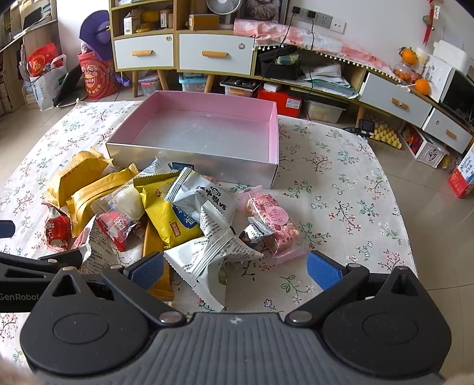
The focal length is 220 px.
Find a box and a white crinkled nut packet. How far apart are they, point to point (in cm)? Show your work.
Box: at (226, 136), depth ≈ 37.4 cm
White crinkled nut packet: at (198, 259), depth ≈ 18.3 cm
Gap across the image ≈ 16.3 cm
Depth gap = 37.4 - 18.3 = 19.1 cm
Distance = sqrt(gap across the image^2 + depth gap^2) = sqrt(16.3^2 + 19.1^2) = 25.1 cm
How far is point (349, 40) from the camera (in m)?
0.869
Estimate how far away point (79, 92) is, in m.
1.177
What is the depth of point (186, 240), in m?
0.221
